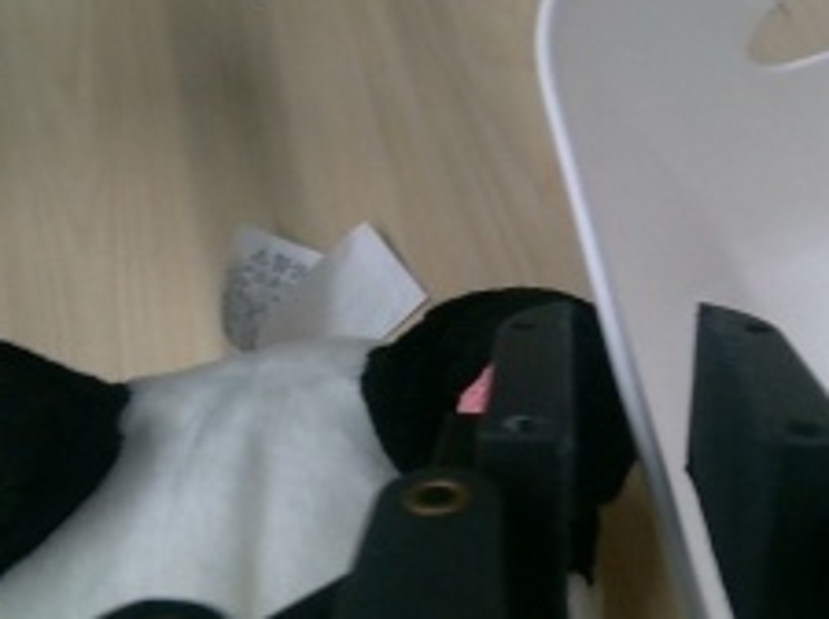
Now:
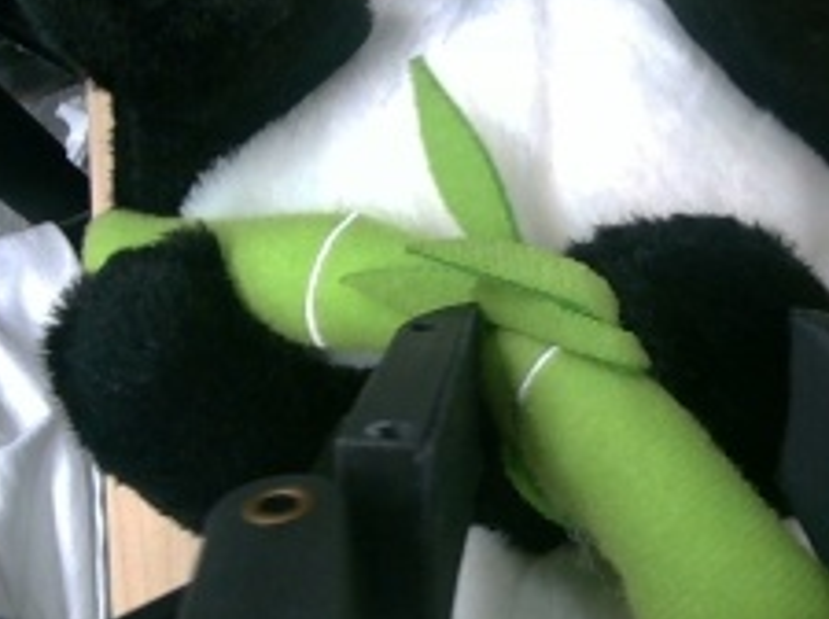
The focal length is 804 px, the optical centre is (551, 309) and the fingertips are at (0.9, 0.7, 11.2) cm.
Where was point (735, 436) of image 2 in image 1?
out of view
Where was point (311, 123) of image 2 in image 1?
[54, 559]
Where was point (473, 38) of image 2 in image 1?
[200, 482]
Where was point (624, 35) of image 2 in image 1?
[324, 478]
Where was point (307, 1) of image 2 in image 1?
[32, 493]
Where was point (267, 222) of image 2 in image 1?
out of view
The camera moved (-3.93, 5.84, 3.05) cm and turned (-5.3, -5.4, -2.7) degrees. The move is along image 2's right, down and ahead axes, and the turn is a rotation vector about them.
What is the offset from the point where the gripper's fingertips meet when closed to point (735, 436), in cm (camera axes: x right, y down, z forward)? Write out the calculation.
In image 1: out of view, so can't triangulate
Estimated depth ≈ 11.9 cm
Right of the camera = (x - centre x) * depth / focal length = (735 - 551) * 11.9 / 804 = 2.7 cm
Down from the camera = (y - centre y) * depth / focal length = (436 - 309) * 11.9 / 804 = 1.9 cm
From the fingertips = (right, down, depth) - fingertips = (2.7, 1.9, 11.9) - (0.9, 0.7, 11.2) = (1.8, 1.2, 0.7) cm
Would the fingertips close on that exact spot? maybe
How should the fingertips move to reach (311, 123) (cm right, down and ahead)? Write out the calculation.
In image 1: (54, 559)
Lens distortion: small
Corrected for the turn = (54, 559) rotated by (5.3, 5.4, 2.7) degrees = (154, 449)
Shift in y = 449 - 123 = 326 px
Pixels from centre = 449 - 309 = 140 px
Depth = (focal length * move down - pixels from centre * move ahead) / shift = (804 * 5.84 - 140 * 3.05) / 326 = (4695.36 - 427) / 326 = 4268.36 / 326 = 13.1 cm
Right of the camera = (x - centre x) * depth / focal length = (311 - 551) * 13.1 / 804 = -3.9 cm
Down from the camera = (y - centre y) * depth / focal length = (123 - 309) * 13.1 / 804 = -3.0 cm
From the fingertips = (right, down, depth) - fingertips = (-3.9, -3.0, 13.1) - (0.9, 0.7, 11.2) = (-4.8, -3.7, 1.9) cm
Would the fingertips close on that exact spot? no
